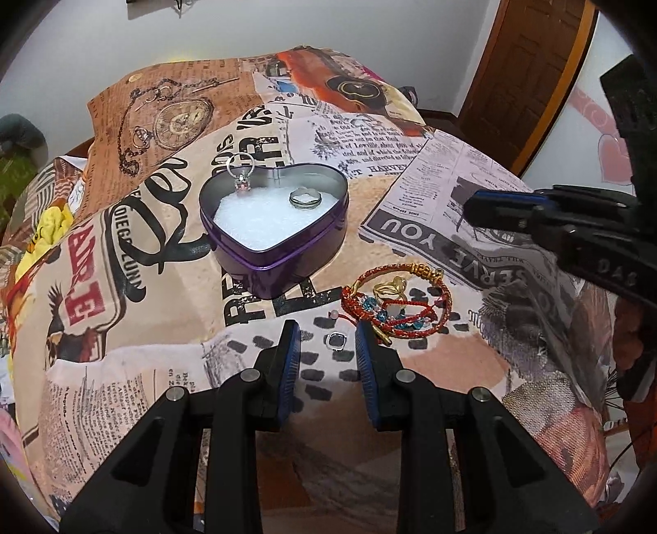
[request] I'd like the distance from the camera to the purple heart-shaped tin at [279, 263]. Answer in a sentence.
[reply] The camera is separated from the purple heart-shaped tin at [279, 263] by 0.124m.
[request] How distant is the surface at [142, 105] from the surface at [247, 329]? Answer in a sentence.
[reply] From the surface at [247, 329] to the surface at [142, 105] it is 0.521m.
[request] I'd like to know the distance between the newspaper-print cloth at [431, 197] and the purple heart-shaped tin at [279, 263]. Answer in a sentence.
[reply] The segment joining the newspaper-print cloth at [431, 197] and the purple heart-shaped tin at [279, 263] has a length of 0.158m.
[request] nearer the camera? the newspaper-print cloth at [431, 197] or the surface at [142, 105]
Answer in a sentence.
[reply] The newspaper-print cloth at [431, 197] and the surface at [142, 105] differ in depth, and the closer of them is the newspaper-print cloth at [431, 197].
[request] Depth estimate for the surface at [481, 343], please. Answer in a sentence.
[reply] From the lens, the surface at [481, 343] is about 0.123m away.
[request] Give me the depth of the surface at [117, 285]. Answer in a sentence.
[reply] Looking through the camera, the surface at [117, 285] is about 0.147m away.
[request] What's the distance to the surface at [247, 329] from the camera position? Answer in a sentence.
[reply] The z-distance from the camera to the surface at [247, 329] is 0.123m.
